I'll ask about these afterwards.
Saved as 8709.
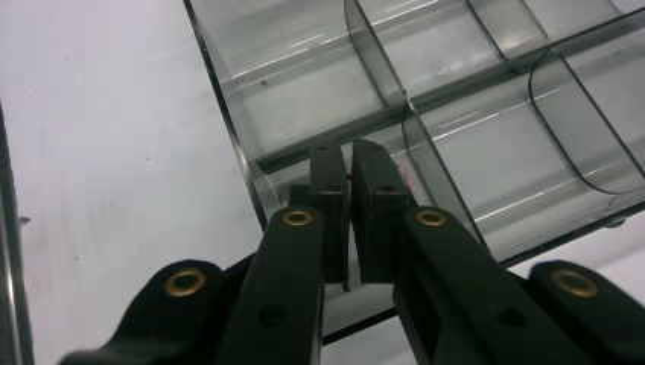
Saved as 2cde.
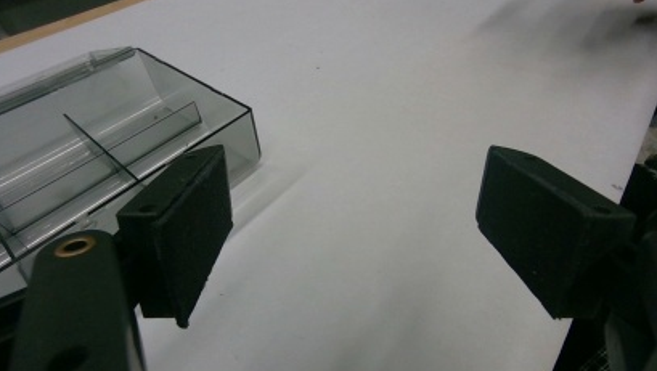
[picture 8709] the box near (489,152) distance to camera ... 13.8 centimetres
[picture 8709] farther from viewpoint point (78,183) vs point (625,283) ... Point (78,183)
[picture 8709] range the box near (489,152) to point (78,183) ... 18.0 centimetres
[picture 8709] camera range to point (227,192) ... 14.1 centimetres
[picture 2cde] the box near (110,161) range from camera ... 19.8 centimetres
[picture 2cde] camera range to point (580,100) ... 24.5 centimetres
